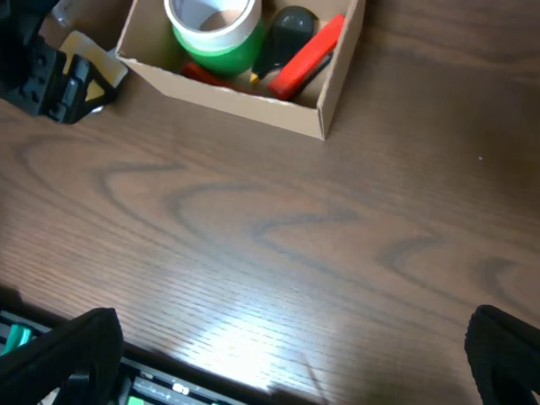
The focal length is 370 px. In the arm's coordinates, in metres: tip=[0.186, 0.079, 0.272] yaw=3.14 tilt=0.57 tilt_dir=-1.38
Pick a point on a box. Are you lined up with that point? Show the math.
Box: pixel (151, 52)
Spot straight below the gripper: (325, 270)
Gap right in the image ≈ -0.169 m
Gap up in the image ≈ 0.215 m
Image right, in the arm's axes = (cos(yaw), sin(yaw)) = (cos(3.14), sin(3.14)) = (-1.000, 0.002)
Image up, in the arm's axes = (-sin(yaw), cos(yaw)) = (-0.002, -1.000)
Move = gap right × image right + gap up × image up = -0.169 × (-1.000, 0.002) + 0.215 × (-0.002, -1.000) = (0.169, -0.215) m
Target = tip + move = (0.186, 0.079) + (0.169, -0.215) = (0.355, -0.136) m
Distance to move = √(0.169² + (-0.215)²) = 0.273 m
Lined up (within 0.02 m)? 0.273 ≥ 0.02, so no
